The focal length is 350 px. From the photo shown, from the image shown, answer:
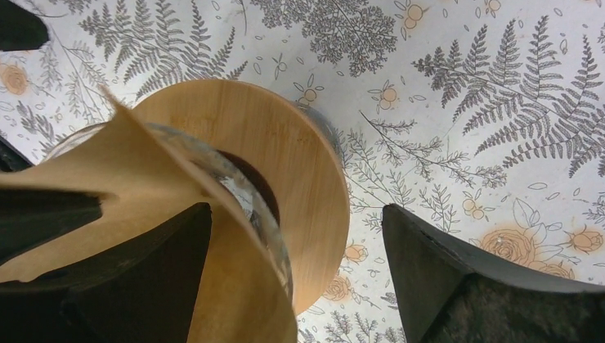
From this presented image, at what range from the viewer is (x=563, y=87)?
245mm

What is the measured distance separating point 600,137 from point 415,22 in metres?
0.152

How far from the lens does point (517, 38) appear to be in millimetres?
243

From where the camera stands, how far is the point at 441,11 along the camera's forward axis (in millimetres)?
248

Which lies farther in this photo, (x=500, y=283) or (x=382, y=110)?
(x=382, y=110)

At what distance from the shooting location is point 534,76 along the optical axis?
24.7 cm

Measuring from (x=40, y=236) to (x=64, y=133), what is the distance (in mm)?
279

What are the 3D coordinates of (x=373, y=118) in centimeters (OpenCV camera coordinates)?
(5.5, -4.1, 27.5)

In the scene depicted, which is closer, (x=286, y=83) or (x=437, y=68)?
(x=437, y=68)

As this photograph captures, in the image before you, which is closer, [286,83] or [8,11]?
[8,11]

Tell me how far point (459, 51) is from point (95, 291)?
0.864 feet

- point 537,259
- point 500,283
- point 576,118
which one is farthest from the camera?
point 537,259

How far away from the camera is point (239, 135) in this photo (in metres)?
0.148

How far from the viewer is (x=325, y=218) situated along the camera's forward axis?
0.150 m

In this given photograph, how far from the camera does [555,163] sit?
25.7 centimetres

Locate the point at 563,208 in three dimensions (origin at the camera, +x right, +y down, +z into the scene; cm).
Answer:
(19.4, 2.7, 26.3)

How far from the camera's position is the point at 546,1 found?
9.24 inches

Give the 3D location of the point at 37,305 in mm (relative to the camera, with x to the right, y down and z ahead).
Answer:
(-39, 20, 51)

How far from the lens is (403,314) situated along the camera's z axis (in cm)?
12.2

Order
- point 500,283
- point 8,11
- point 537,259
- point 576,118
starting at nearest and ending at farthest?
point 500,283, point 8,11, point 576,118, point 537,259

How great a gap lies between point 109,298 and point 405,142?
0.789 ft

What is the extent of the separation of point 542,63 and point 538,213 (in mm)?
109

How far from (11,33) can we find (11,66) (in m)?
0.263
